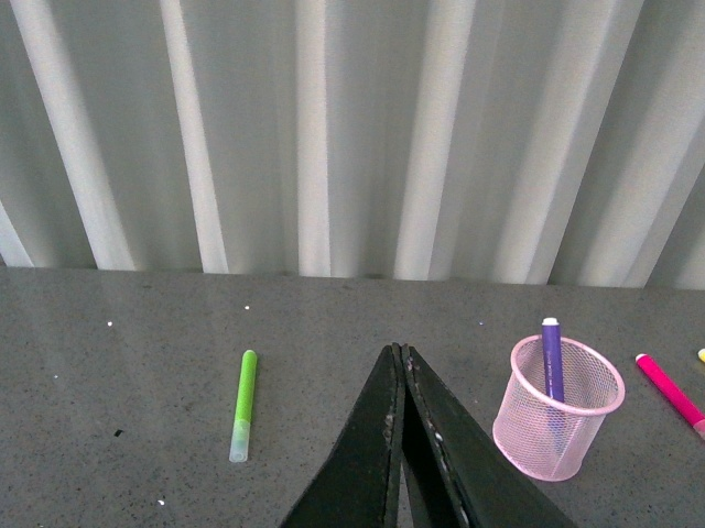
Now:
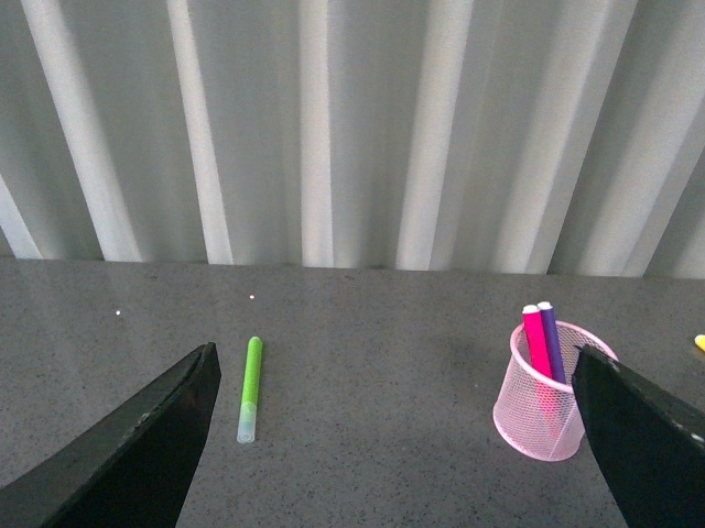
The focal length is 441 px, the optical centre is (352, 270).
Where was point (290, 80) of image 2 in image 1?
[287, 87]
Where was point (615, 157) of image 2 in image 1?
[617, 167]
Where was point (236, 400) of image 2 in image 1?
[229, 417]
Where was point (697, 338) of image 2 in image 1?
[701, 352]
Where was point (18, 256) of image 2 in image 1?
[8, 264]
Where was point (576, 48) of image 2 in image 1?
[578, 57]
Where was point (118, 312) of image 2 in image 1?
[110, 323]
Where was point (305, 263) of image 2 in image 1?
[302, 272]
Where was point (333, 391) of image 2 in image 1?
[329, 407]
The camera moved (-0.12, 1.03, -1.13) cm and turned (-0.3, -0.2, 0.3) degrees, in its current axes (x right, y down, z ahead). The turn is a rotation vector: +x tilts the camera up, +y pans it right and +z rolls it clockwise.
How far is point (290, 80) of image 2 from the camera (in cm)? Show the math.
Match in image 1: (287, 87)
Lens distortion: small
Corrected for the turn = (287, 87) rotated by (0.3, 0.2, -0.3) degrees = (287, 85)
Parallax in y = 85 - 80 = 5 px, too small to triangulate
Estimated depth: about 56.1 cm
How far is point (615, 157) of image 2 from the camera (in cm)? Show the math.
Match in image 1: (617, 167)
Lens distortion: small
Corrected for the turn = (617, 167) rotated by (0.3, 0.2, -0.3) degrees = (619, 163)
Parallax in y = 163 - 157 = 6 px, too small to triangulate
Estimated depth: about 61.7 cm
